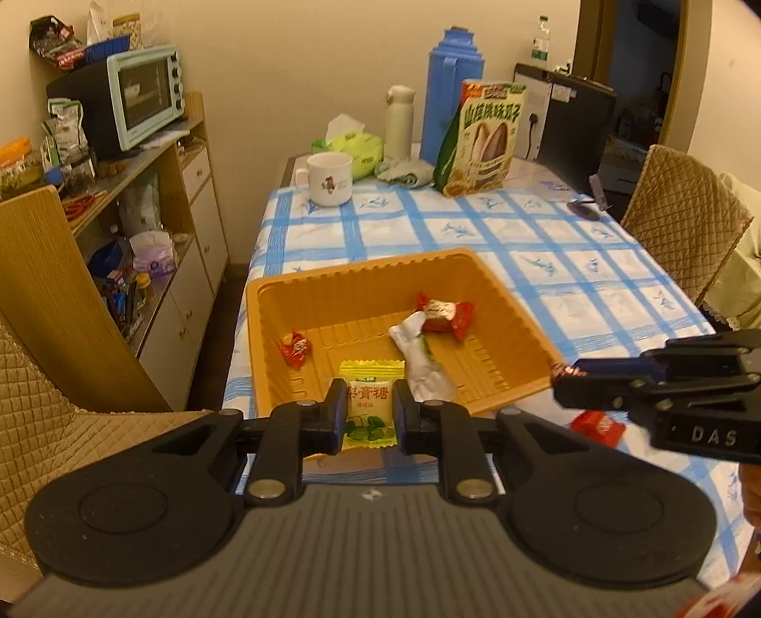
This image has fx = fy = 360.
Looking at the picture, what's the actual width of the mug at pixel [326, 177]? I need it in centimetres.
Maybe 10 cm.
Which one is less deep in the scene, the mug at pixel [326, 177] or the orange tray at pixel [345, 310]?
I'd say the orange tray.
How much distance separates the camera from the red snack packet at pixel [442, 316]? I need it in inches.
The depth is 16 in.
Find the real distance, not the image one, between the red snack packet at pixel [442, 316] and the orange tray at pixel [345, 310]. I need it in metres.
They're about 0.11 m apart.
